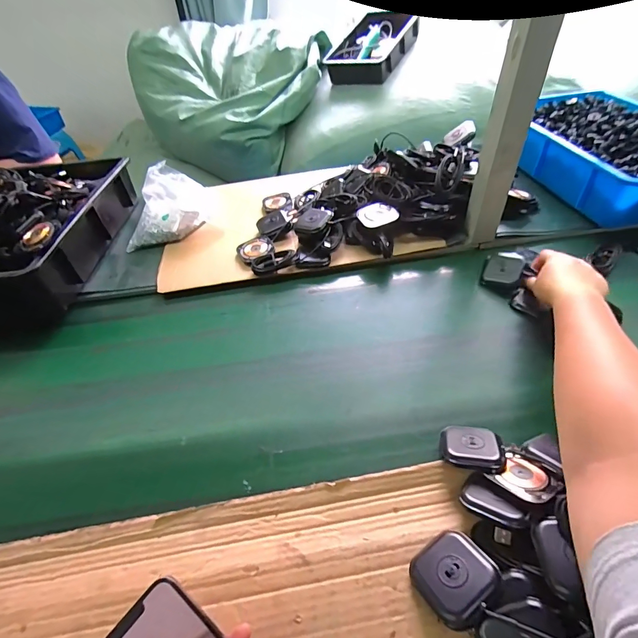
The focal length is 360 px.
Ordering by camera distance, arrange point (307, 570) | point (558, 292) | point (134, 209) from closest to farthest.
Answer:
1. point (307, 570)
2. point (558, 292)
3. point (134, 209)

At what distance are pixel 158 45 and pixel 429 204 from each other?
151.0 cm

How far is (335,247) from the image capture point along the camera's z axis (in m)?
0.60

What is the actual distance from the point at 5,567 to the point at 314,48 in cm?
176.7

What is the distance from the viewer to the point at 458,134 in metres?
0.67

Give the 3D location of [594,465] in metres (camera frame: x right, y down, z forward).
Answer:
(0.188, 0.100, 0.248)

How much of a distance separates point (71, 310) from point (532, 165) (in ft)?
2.88

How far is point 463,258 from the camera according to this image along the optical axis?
647 mm

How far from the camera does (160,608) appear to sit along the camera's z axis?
0.26 m

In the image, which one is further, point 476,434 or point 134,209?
point 134,209

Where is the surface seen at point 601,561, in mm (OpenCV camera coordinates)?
(159, 137, 205)

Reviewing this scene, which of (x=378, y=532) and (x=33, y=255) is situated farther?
(x=33, y=255)

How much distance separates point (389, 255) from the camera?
582 millimetres

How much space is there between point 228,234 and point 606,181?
64.5 centimetres

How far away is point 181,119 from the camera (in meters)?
1.42

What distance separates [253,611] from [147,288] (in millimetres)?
470

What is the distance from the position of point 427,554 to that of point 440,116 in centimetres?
148.8

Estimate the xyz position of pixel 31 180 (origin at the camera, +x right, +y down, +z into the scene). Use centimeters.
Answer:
(-47.6, -23.0, 60.2)

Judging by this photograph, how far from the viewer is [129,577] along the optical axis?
0.33 meters

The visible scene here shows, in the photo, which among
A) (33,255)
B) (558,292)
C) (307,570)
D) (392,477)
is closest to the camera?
(307,570)

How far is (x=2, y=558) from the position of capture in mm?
347

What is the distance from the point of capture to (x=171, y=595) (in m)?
0.26

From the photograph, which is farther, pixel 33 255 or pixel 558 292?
pixel 33 255
